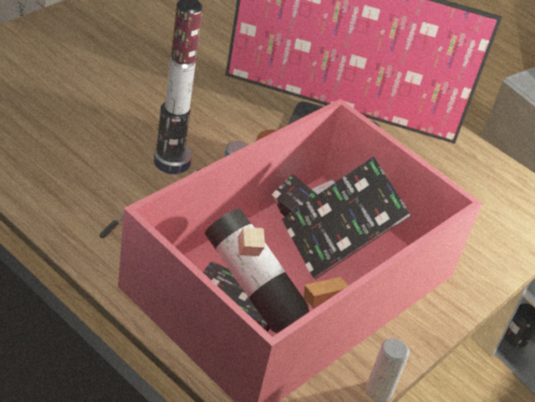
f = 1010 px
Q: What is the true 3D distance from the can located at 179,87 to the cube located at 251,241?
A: The distance from the can located at 179,87 to the cube located at 251,241 is 0.42 metres.
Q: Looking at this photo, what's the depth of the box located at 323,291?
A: Seen from the camera, the box located at 323,291 lies at a depth of 1.94 metres.
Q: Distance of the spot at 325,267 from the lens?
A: The spot at 325,267 appears at a camera distance of 2.05 metres.
